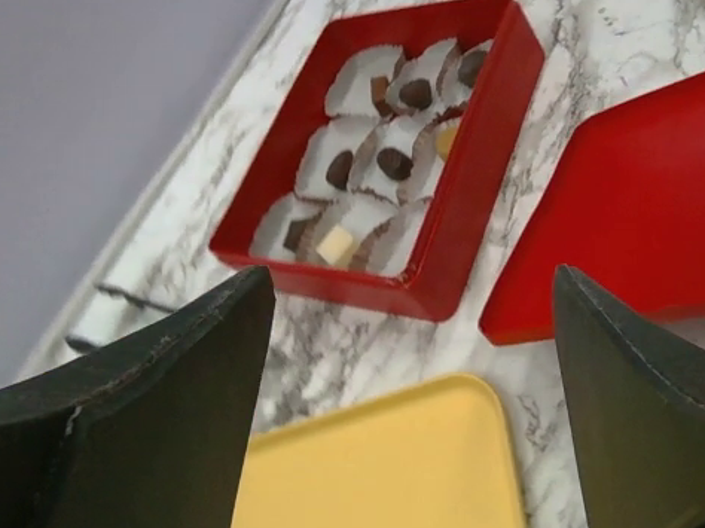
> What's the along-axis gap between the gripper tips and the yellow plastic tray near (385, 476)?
4.2 cm.
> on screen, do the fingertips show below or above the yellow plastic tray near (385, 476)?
Above.
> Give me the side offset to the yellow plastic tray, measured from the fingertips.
Left 2.6 cm.
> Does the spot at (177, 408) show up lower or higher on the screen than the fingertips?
Lower.
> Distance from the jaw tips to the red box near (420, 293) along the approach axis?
13.5 cm.
